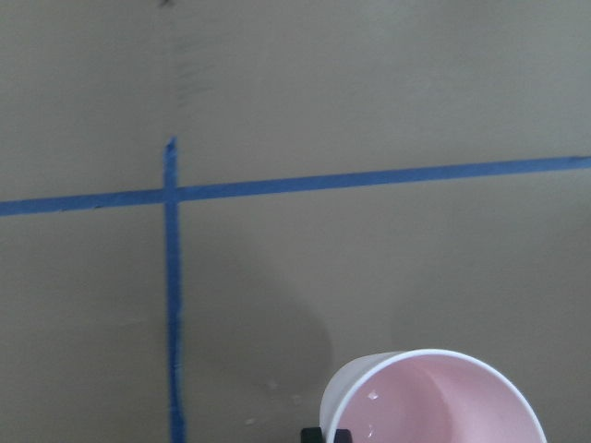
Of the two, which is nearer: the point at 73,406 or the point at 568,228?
the point at 73,406

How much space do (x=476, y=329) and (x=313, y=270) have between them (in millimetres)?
118

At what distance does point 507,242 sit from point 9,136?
13.90 inches

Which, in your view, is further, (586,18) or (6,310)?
(586,18)

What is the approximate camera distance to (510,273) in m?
0.301

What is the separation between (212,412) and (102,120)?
21.0 centimetres

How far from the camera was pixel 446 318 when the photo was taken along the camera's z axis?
0.958ft

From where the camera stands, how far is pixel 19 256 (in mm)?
278

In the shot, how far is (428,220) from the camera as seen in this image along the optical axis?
0.996 feet

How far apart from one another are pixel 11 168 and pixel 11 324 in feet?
0.338

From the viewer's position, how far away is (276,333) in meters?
0.282

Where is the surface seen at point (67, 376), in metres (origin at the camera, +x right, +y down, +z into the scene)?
(-0.142, 0.095, 0.267)

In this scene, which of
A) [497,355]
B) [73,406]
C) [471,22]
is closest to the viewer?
[73,406]

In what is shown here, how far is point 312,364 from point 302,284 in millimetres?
52

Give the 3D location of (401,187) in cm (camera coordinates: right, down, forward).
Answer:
(7.5, -2.6, 30.7)

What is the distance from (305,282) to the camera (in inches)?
11.38

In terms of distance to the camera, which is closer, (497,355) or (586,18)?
(497,355)

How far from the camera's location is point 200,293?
282 millimetres

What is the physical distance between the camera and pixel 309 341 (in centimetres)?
28.3

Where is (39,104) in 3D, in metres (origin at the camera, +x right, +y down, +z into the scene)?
(-0.178, -0.083, 0.297)

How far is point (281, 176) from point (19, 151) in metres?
0.178

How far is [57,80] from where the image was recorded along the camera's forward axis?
11.87 inches

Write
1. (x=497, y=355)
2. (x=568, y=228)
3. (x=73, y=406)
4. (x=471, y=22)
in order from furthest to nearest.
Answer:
(x=471, y=22) > (x=568, y=228) > (x=497, y=355) > (x=73, y=406)
